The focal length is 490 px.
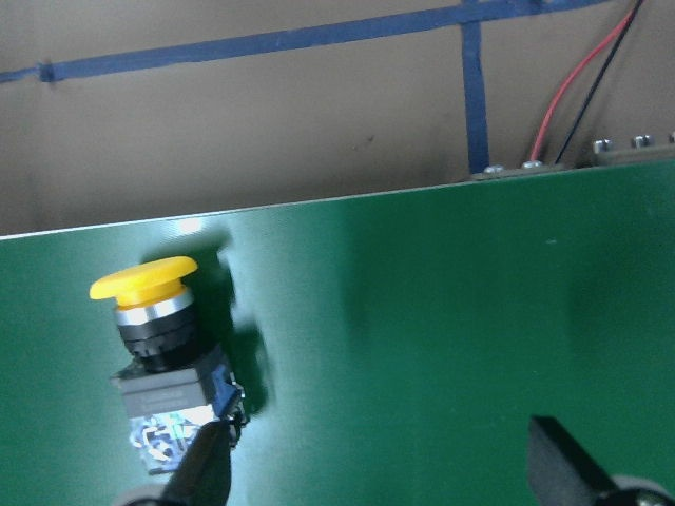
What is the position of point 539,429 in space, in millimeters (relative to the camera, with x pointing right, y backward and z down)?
(55, -137, 51)

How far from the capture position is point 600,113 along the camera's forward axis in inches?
9.52

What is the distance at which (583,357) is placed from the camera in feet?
0.616

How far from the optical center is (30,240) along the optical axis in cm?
20.9

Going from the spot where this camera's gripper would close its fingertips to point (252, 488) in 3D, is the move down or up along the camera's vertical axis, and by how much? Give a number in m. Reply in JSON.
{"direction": "down", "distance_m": 0.042}

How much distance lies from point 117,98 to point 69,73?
3.2 centimetres

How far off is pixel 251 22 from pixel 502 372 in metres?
0.213

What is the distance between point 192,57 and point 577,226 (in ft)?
0.690

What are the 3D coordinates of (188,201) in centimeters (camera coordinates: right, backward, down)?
(-8.6, -27.0, -2.7)

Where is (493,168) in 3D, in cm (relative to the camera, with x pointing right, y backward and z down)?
(7.6, -24.7, -4.1)

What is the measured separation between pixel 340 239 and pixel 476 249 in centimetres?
5.3

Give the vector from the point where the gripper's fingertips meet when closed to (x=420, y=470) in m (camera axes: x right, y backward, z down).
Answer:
(0.020, -0.039, 0.030)

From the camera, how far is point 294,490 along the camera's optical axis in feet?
0.676

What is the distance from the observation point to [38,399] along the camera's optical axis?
0.217m

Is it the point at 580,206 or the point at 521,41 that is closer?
the point at 580,206

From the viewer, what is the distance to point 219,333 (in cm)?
20.4

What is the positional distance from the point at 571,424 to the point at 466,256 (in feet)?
0.255

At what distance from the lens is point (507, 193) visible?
0.606 feet

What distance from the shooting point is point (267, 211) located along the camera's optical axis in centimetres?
19.6

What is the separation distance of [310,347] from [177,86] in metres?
0.164

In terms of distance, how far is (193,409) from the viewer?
7.21 inches

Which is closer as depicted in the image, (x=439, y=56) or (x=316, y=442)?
(x=316, y=442)

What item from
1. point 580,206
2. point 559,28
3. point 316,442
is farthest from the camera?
point 559,28

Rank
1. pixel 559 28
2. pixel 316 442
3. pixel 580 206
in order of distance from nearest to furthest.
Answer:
pixel 580 206 < pixel 316 442 < pixel 559 28

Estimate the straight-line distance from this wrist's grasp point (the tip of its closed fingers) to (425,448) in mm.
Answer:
49

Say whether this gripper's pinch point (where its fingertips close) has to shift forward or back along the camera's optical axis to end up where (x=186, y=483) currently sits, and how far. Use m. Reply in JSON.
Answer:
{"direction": "back", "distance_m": 0.049}

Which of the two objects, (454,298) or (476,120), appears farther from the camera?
(476,120)
